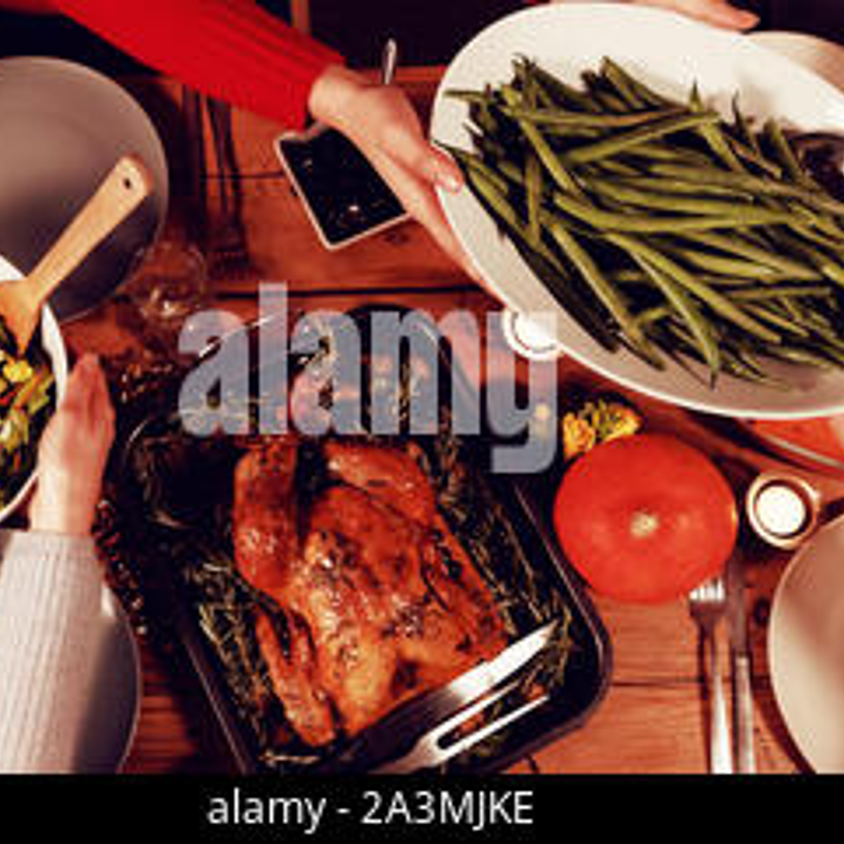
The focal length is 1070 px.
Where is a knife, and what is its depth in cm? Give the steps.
Location: (436, 705)
Edges: (323, 772), (555, 628)
Apparent size = sqrt((555 - 323)**2 + (772 - 628)**2) = 273 px
Actual size ~ 23.0 cm
Depth = focal length * actual size / apparent size = 1070 * 23.0 / 273 = 90.1 cm
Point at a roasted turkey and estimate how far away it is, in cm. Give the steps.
Location: (355, 583)
Edges: (295, 439), (404, 698)
Apparent size = sqrt((404 - 295)**2 + (698 - 439)**2) = 281 px
Actual size ~ 24.2 cm
Depth = focal length * actual size / apparent size = 1070 * 24.2 / 281 = 92.1 cm
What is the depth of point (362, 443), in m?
0.96
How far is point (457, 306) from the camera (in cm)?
104.4
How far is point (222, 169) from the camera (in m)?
1.06
